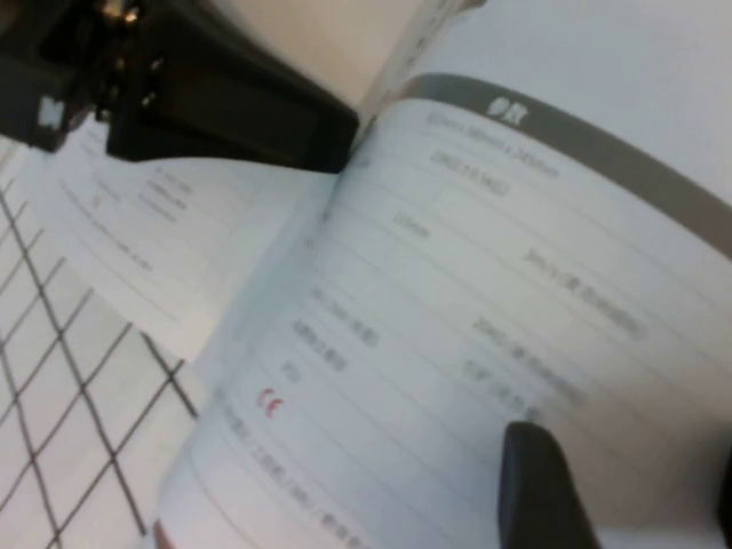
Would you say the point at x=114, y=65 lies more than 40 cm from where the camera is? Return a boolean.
False
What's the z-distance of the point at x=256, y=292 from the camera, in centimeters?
24.6 cm.
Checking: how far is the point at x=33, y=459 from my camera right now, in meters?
0.335 m.
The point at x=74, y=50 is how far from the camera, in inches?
7.2 in.
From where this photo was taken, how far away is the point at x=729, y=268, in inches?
5.8 in.
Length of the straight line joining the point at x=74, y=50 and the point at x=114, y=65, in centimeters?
1.9 cm.
